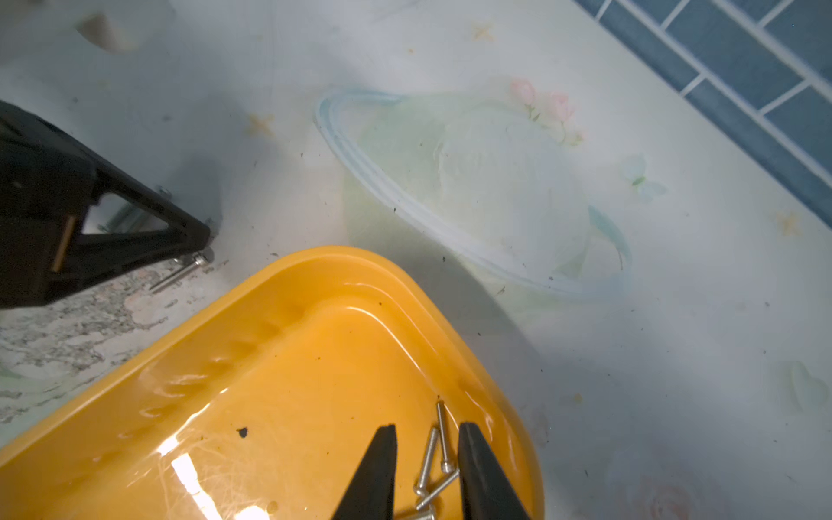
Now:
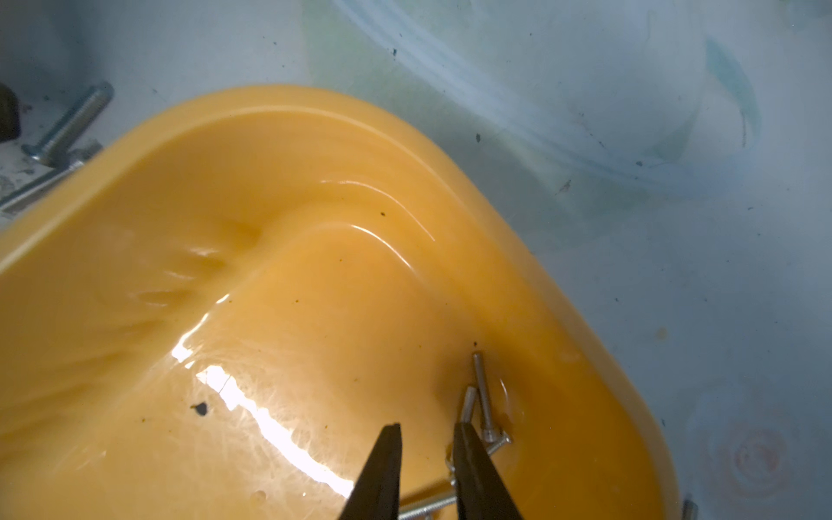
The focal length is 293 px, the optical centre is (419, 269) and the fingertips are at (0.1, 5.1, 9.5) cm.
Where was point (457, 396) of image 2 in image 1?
[421, 437]
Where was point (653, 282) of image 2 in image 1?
[567, 359]
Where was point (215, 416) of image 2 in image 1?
[251, 438]
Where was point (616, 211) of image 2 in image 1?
[537, 308]
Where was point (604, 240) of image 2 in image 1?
[529, 327]
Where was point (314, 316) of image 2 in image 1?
[326, 370]
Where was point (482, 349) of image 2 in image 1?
[443, 400]
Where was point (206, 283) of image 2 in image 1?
[265, 342]
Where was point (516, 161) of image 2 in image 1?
[468, 274]
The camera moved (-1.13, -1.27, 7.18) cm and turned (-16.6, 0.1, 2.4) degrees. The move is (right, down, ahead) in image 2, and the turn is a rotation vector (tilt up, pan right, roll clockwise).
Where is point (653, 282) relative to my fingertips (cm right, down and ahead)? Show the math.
Same point in image 1: (567, 359)
Lens distortion: small
Without the rotation = (567, 359) rotated by (16.6, -0.1, -2.4) degrees = (562, 266)
Shift in x = 562 - 653 = -91 px
Pixels from centre = 562 - 419 = 143 px
Depth = (focal length * move right - pixels from centre * move ahead) / shift = (293 * (-1.13) - 143 * 7.18) / (-91) = (-331.09 - 1026.74) / (-91) = -1357.83 / (-91) = 14.9 cm
Right of the camera = (x - centre x) * depth / focal length = (653 - 419) * 14.9 / 293 = 11.9 cm
Down from the camera = (y - centre y) * depth / focal length = (282 - 269) * 14.9 / 293 = 0.7 cm
From the fingertips = (right, down, depth) - fingertips = (11.9, 0.7, 14.9) - (0.1, 5.1, 9.5) = (11.8, -4.4, 5.4) cm
Would the fingertips close on that exact spot? no
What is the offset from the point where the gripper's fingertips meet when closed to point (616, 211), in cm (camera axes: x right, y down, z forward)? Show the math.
Same point in image 1: (537, 308)
Lens distortion: small
Without the rotation = (537, 308) rotated by (16.6, -0.1, -2.4) degrees = (537, 217)
Shift in x = 537 - 616 = -79 px
Pixels from centre = 537 - 419 = 118 px
Depth = (focal length * move right - pixels from centre * move ahead) / shift = (293 * (-1.13) - 118 * 7.18) / (-79) = (-331.09 - 847.24) / (-79) = -1178.33 / (-79) = 14.9 cm
Right of the camera ≈ 10.0 cm
Down from the camera ≈ -2.8 cm
From the fingertips = (right, down, depth) - fingertips = (10.0, -2.8, 14.9) - (0.1, 5.1, 9.5) = (9.9, -7.9, 5.4) cm
Would the fingertips close on that exact spot? no
